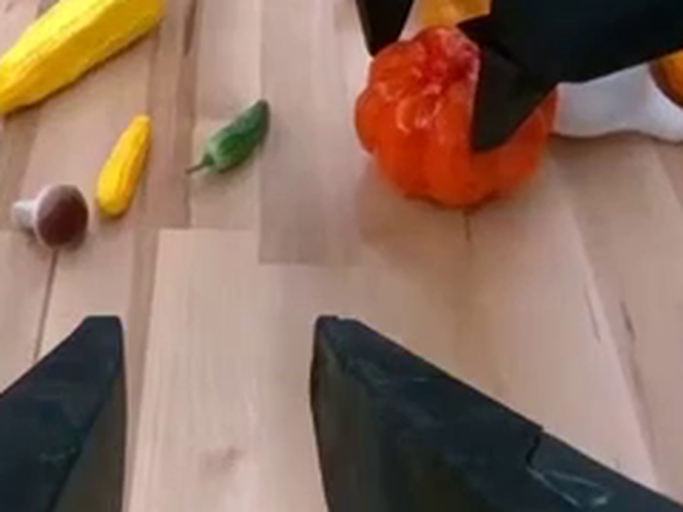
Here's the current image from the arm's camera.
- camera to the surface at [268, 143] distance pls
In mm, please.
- approximately 445 mm
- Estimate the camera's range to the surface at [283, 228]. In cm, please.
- approximately 40.9 cm
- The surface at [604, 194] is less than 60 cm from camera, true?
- yes
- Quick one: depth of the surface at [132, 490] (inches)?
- approximately 12.8 in
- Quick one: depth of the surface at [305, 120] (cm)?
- approximately 45.5 cm
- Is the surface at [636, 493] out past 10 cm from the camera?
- no
